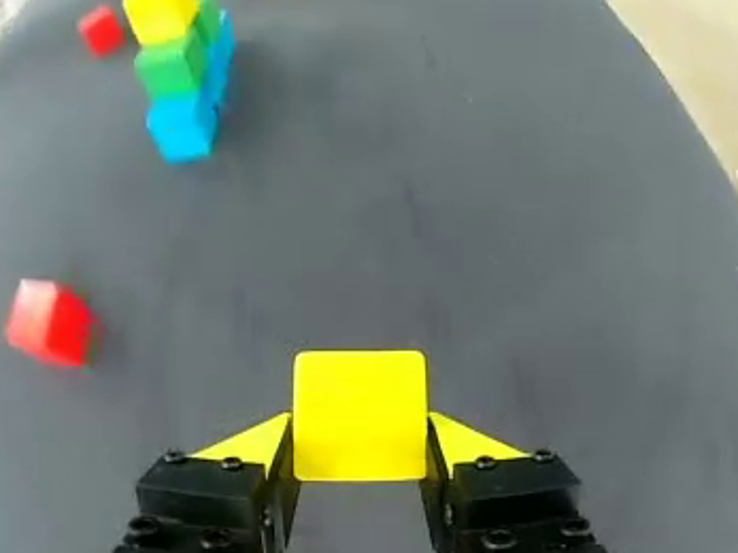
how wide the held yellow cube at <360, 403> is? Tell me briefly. The held yellow cube at <360, 403> has a width of 1.3 inches.
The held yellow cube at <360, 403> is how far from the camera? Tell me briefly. The depth of the held yellow cube at <360, 403> is 4.1 inches.
